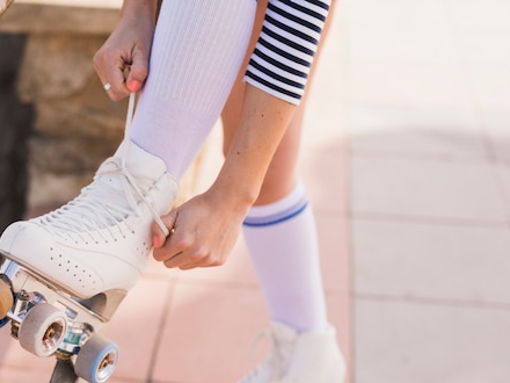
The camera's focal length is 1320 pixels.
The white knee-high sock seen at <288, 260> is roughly 0.3 feet across.
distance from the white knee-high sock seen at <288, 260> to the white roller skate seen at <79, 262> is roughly 1.6 feet
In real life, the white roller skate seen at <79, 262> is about 1.0 feet long.
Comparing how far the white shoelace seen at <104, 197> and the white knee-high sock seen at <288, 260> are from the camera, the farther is the white knee-high sock.
